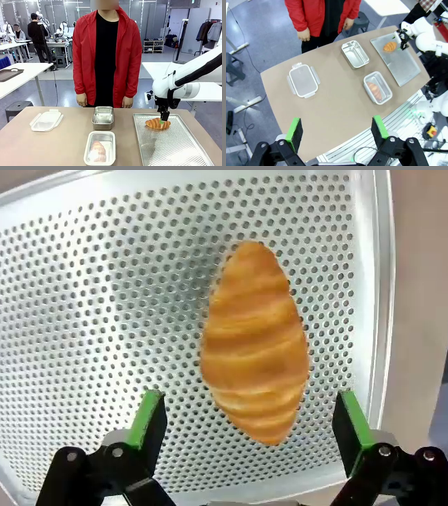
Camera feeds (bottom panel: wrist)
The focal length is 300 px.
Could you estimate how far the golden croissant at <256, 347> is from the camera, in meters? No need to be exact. 0.17 m
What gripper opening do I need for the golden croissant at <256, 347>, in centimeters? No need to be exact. 6 cm
